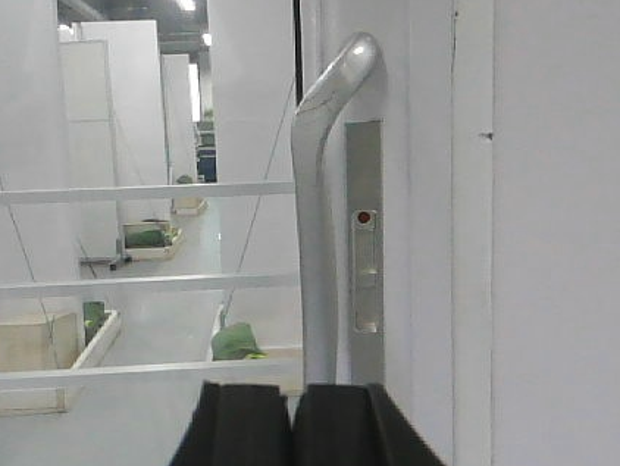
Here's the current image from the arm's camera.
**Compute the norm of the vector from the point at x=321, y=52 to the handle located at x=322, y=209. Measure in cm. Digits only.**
11.9

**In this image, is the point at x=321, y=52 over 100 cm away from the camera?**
No.

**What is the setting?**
It is an indoor space with white partitions and a smooth grey floor.

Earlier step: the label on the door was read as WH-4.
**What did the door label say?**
WH-4

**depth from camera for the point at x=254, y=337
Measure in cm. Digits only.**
56.7

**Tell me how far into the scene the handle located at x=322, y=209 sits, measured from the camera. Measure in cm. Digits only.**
47.3

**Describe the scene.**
A silver, curved handle is mounted on a white door or panel, next to a metal plate with a red dot. Black gripper fingers show at the bottom edge. On the left, beyond pale horizontal bars, there are white partitions and low wooden frames with green items on a grey floor.

